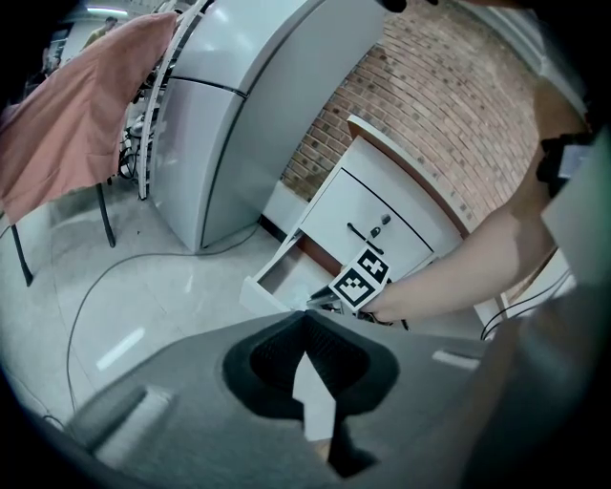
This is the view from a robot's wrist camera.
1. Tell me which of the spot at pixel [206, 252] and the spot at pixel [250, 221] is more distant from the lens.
The spot at pixel [250, 221].
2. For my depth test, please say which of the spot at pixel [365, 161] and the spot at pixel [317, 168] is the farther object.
The spot at pixel [317, 168].
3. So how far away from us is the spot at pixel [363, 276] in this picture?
8.2 inches.
